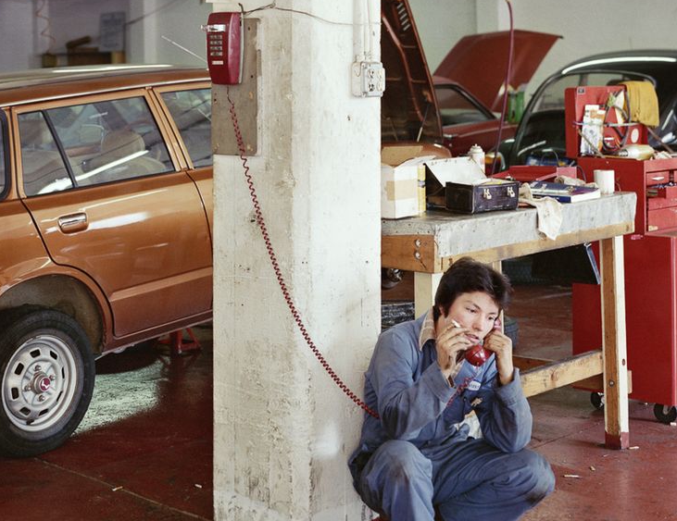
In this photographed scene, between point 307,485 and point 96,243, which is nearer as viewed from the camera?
point 307,485

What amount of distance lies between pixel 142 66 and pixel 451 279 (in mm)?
2866

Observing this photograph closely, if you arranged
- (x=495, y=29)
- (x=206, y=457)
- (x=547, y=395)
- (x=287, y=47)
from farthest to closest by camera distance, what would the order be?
(x=495, y=29) → (x=547, y=395) → (x=206, y=457) → (x=287, y=47)

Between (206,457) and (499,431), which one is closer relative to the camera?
(499,431)

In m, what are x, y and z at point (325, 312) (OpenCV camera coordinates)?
(-0.05, 0.17, 3.87)

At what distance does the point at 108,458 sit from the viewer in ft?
16.9

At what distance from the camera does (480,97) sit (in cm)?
1276

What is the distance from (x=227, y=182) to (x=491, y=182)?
1.14 meters

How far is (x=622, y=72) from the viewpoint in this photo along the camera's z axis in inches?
405

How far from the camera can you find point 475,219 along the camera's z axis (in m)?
4.35

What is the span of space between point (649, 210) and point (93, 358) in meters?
2.73

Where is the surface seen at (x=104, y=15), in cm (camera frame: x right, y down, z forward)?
(-477, -500, 2262)

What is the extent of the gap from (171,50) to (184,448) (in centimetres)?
1724

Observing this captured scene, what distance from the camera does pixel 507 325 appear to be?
5.35m

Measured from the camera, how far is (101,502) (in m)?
4.60

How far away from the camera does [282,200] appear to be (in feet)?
12.5

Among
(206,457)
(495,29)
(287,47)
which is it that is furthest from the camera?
(495,29)

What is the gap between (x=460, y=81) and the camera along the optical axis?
12760 mm

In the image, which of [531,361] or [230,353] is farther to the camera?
[531,361]

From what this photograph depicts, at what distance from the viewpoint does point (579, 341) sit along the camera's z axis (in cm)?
602

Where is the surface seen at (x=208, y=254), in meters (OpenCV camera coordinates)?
(-0.67, -0.03, 5.83)

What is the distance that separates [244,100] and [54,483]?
1994 mm

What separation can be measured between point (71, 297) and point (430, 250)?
1990 mm
